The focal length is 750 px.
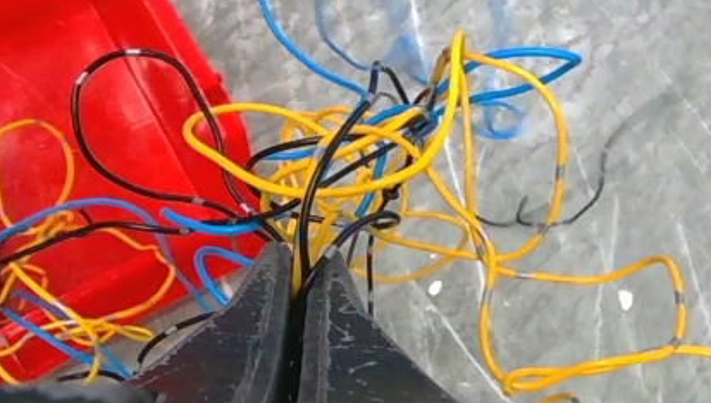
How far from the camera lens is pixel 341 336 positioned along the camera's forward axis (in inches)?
3.78

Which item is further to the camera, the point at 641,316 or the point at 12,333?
the point at 641,316

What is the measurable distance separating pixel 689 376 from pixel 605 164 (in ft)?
0.39

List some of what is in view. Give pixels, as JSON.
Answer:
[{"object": "cables", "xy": [352, 171]}]

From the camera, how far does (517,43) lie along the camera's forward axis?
41.2 cm

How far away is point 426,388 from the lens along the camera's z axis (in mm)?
81

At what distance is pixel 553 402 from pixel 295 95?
195 mm

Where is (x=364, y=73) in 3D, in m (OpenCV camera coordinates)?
(0.004, -0.066, 0.379)

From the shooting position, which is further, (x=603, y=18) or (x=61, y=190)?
(x=603, y=18)

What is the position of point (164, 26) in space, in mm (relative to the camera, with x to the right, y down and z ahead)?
(-71, -64, 271)

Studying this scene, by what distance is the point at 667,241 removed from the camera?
0.41 meters

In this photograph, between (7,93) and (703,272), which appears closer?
(7,93)

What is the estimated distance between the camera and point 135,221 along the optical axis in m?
0.32

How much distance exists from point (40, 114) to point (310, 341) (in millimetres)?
271

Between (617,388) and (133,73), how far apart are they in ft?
0.92

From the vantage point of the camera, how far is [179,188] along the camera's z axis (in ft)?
1.09

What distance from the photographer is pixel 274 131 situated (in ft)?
1.17

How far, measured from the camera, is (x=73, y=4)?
0.34 meters
